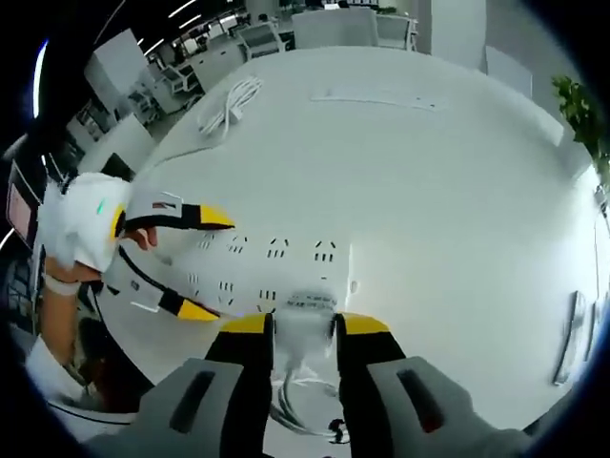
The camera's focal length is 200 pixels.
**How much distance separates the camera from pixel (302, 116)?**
about 33.7 centimetres

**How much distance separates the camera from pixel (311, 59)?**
about 53.3 centimetres

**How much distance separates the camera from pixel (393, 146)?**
about 26.2 centimetres

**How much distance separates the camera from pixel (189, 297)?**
about 19.3 centimetres

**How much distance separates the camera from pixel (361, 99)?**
about 33.7 centimetres

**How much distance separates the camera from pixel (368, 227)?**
about 21.4 centimetres

